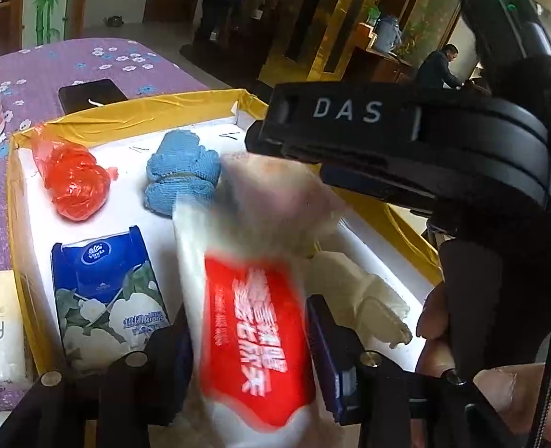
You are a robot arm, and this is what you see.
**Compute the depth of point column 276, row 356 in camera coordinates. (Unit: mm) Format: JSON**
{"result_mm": 87}

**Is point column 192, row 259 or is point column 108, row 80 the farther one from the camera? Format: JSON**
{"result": "point column 108, row 80"}

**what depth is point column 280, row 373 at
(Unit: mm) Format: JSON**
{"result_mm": 83}

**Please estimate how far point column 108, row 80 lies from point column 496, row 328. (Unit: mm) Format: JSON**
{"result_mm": 440}

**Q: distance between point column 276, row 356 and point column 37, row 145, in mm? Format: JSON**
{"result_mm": 202}

